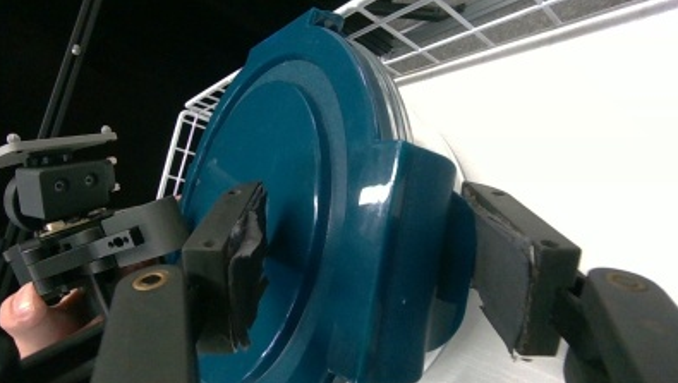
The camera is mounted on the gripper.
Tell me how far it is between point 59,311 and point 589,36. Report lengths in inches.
approximately 10.7 in

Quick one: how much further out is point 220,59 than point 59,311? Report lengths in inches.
approximately 40.7 in

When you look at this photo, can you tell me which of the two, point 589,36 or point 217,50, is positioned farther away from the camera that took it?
point 217,50

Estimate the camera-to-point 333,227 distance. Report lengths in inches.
approximately 3.1 in

